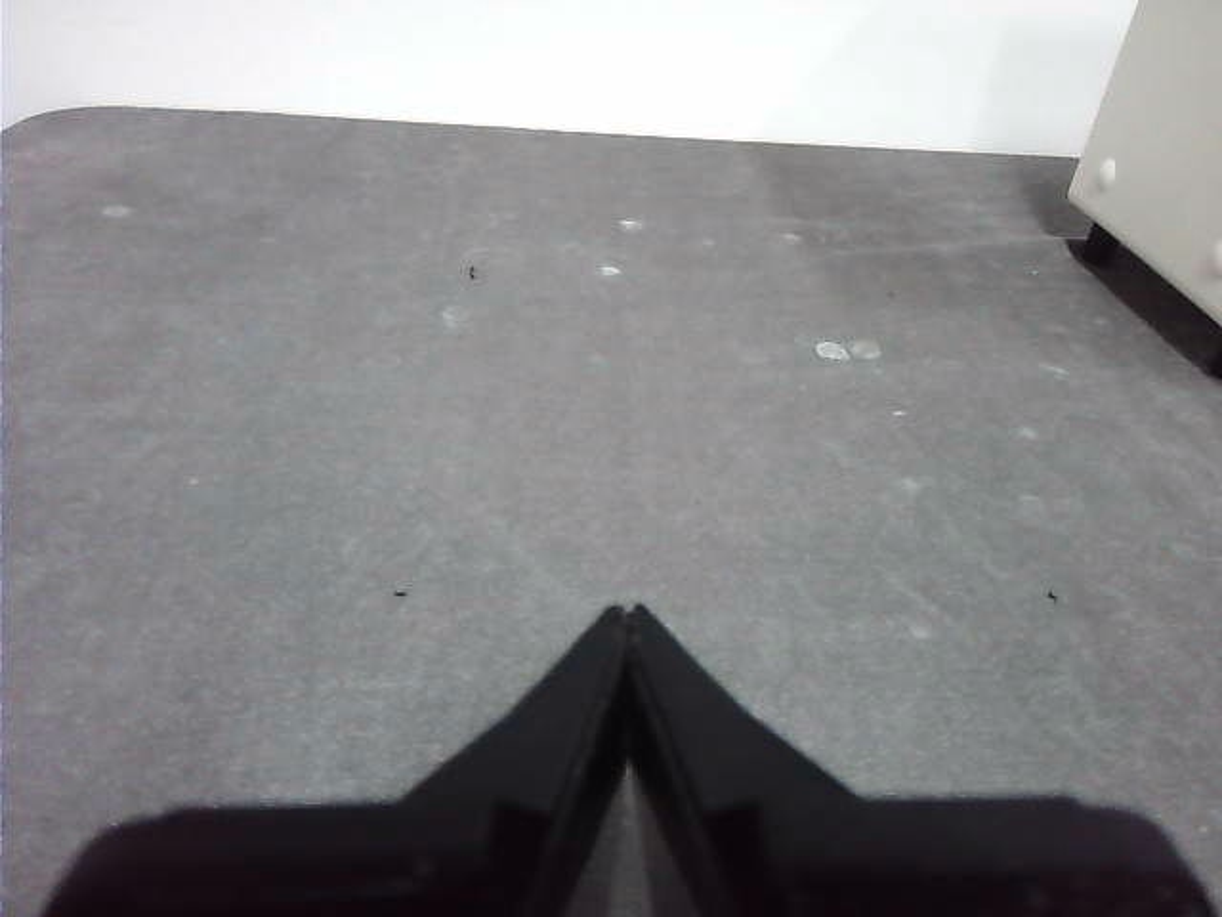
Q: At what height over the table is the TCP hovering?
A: 10.7 cm
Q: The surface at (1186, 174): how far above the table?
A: 7.7 cm
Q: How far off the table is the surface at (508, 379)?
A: 0.0 cm
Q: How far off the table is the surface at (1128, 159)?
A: 6.7 cm
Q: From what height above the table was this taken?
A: 20.4 cm
